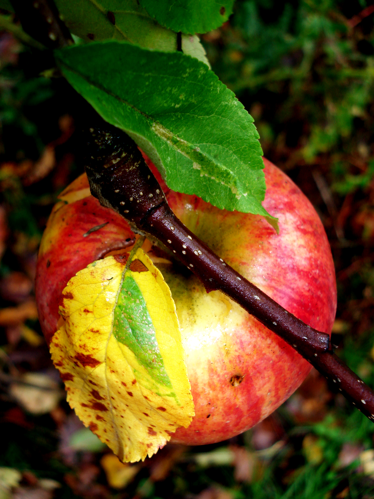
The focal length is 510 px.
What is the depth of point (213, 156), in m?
0.115
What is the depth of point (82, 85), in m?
0.099
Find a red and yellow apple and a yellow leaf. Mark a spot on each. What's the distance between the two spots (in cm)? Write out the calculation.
Red and yellow apple: at (213, 319), depth ≈ 13.1 cm
Yellow leaf: at (123, 355), depth ≈ 12.4 cm
Difference in the image plane ≈ 2.3 cm
Depth difference = 13.1 - 12.4 = 0.7 cm
Straight-line distance = √(difference in the image plane² + depth difference²) = √(2.3² + 0.7²) = 2.4 cm
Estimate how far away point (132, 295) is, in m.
0.124
